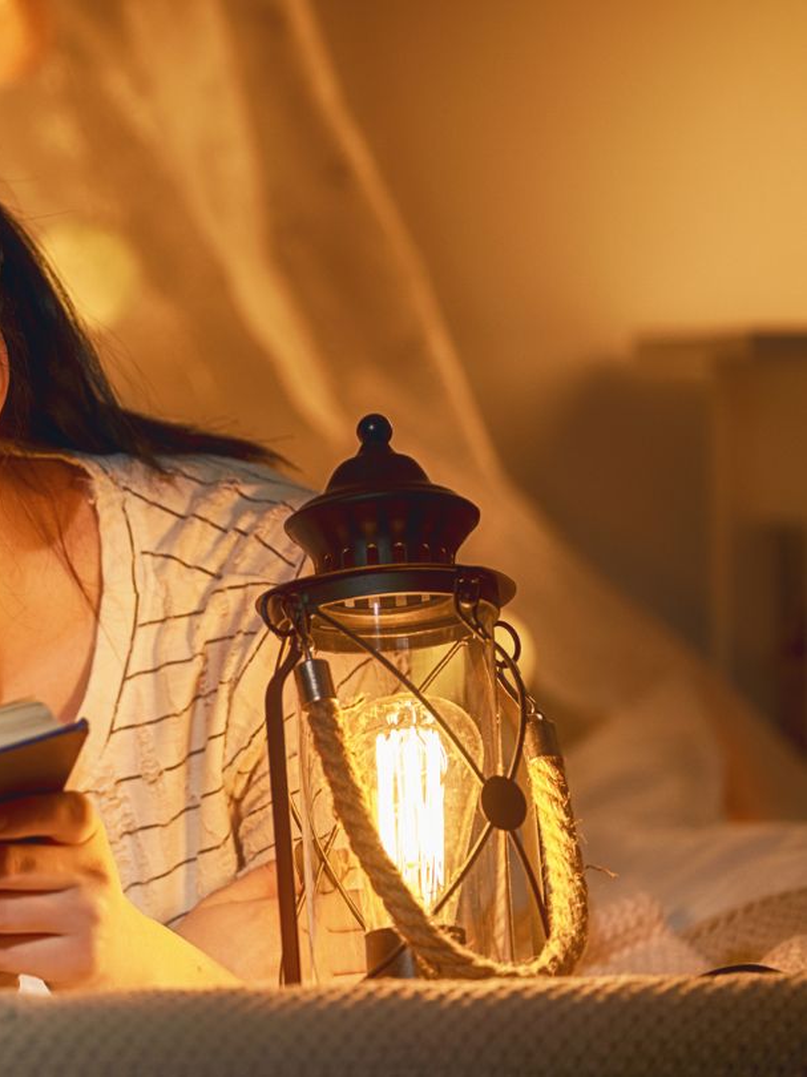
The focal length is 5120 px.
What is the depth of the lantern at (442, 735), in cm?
213.0
